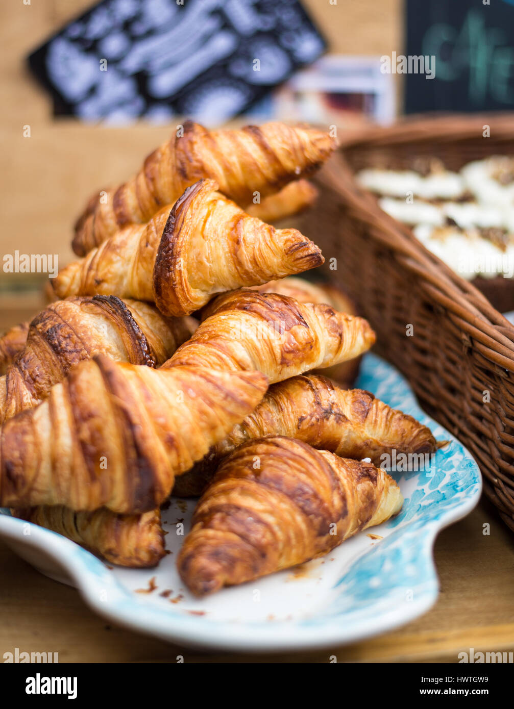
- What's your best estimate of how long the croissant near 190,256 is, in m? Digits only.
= 0.135
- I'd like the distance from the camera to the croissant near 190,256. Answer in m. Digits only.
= 0.536
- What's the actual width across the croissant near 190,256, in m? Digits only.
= 0.064
